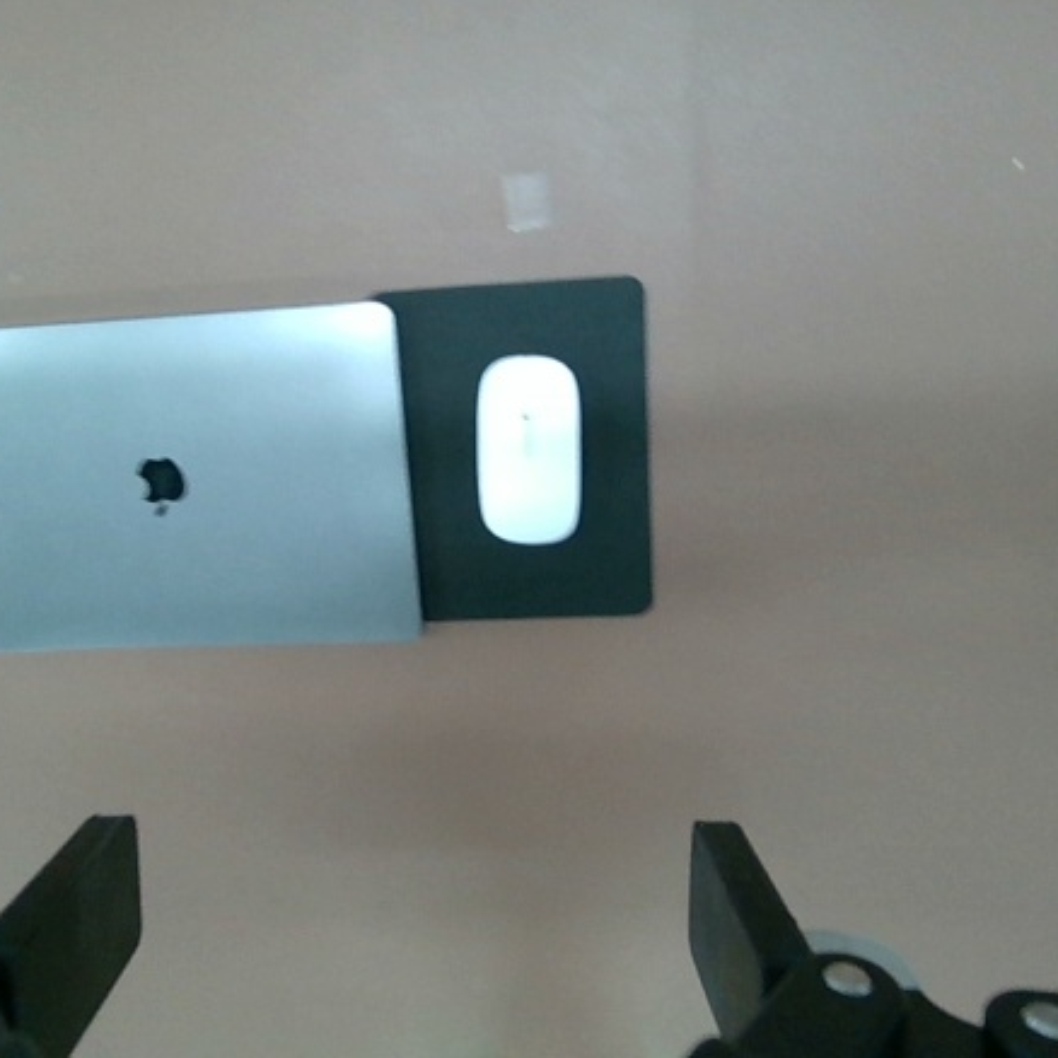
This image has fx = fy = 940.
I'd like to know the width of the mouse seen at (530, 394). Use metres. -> roughly 0.062 m
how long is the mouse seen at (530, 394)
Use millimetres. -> roughly 114 mm
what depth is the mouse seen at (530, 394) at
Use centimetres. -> roughly 55.2 cm
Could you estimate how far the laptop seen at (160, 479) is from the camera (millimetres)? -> roughly 574 mm
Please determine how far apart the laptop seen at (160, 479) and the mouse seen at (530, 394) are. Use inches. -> roughly 9.1 in
